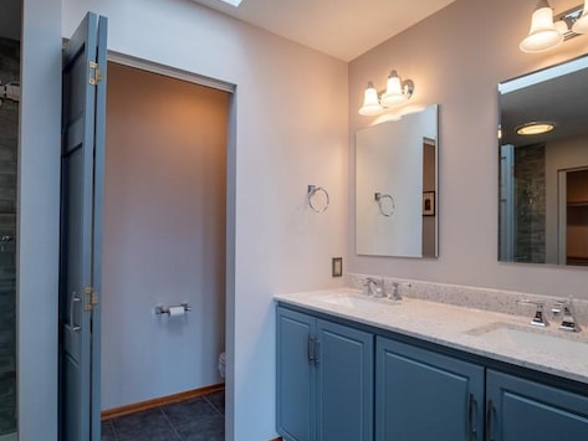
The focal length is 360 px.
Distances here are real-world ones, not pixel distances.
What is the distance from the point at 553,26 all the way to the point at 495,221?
0.86 m

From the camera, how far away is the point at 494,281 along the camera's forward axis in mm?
1773

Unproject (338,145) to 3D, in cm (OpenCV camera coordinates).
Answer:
(33, -54, 266)

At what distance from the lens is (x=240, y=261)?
217 centimetres

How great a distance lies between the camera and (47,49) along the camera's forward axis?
164cm

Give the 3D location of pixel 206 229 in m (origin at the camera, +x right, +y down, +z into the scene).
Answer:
(-0.73, 0.08, 3.08)

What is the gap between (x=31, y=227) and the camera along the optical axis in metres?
1.55

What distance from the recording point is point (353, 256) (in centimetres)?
261

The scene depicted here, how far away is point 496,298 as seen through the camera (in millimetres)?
1743

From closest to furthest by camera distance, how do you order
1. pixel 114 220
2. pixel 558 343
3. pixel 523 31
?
pixel 558 343 → pixel 523 31 → pixel 114 220

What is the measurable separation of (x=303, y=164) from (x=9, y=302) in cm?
205

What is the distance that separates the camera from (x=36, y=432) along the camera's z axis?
1.51 metres

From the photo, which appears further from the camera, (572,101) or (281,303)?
(281,303)

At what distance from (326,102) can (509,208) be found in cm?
143

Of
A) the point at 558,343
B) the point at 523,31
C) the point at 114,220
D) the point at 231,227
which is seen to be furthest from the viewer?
the point at 114,220

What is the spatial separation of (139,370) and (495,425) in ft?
8.16

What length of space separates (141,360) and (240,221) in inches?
57.7

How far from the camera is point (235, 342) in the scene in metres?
2.13

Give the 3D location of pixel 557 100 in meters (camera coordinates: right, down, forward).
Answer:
(1.18, -0.54, 1.61)

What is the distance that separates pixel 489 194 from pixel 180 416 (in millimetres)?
2537

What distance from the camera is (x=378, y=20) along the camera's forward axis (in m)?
2.21

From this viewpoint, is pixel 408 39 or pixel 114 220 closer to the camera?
pixel 408 39

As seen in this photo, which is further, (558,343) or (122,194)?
(122,194)
